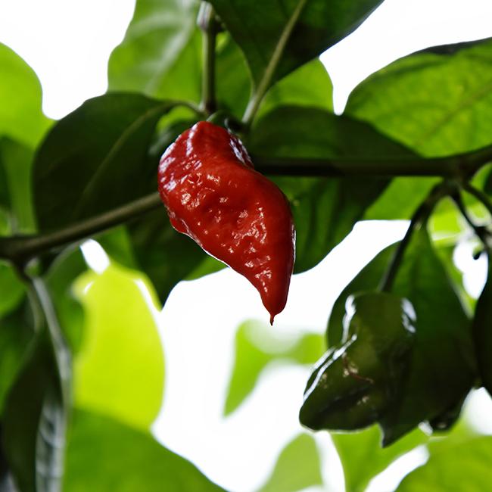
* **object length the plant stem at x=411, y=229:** 3.5cm
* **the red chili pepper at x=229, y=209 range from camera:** 32.0cm
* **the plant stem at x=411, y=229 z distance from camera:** 39.5cm
